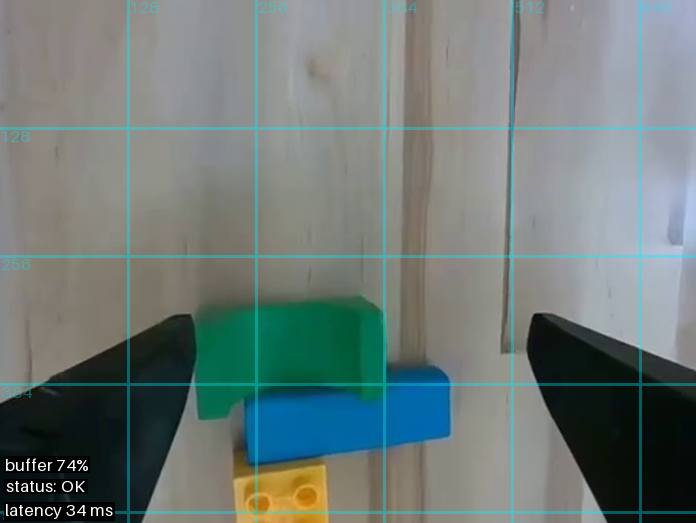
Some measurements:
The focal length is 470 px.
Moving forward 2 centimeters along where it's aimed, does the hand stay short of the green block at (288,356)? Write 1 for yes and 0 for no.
1

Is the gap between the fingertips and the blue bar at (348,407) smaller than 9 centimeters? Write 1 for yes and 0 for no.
1

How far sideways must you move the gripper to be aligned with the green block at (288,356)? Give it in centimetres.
Left 2.5 centimeters

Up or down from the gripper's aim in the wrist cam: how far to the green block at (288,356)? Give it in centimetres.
Down 3.5 centimeters

